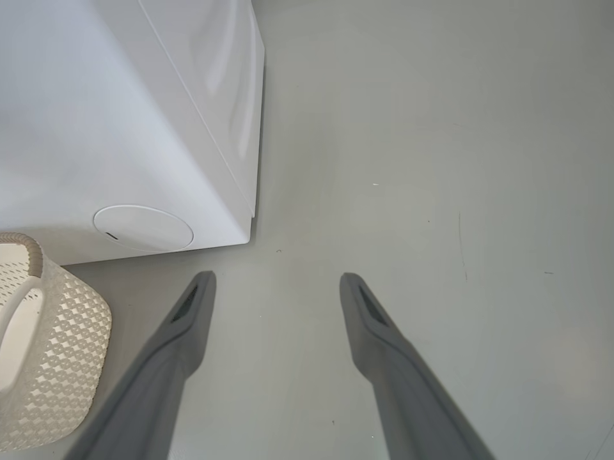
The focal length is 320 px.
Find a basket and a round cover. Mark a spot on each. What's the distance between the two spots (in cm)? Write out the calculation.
Basket: at (70, 331), depth ≈ 31.6 cm
Round cover: at (142, 227), depth ≈ 33.5 cm
Gap in the image plane ≈ 12.7 cm
Depth gap = 33.5 − 31.6 = 1.9 cm
Total distance = √(gap in the image plane² + depth gap²) = √(12.7² + 1.9²) = 12.8 cm
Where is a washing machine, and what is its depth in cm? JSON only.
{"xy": [83, 128], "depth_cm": 21.7}
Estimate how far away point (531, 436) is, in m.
0.229
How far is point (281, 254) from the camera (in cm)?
36.8
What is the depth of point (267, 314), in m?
0.337
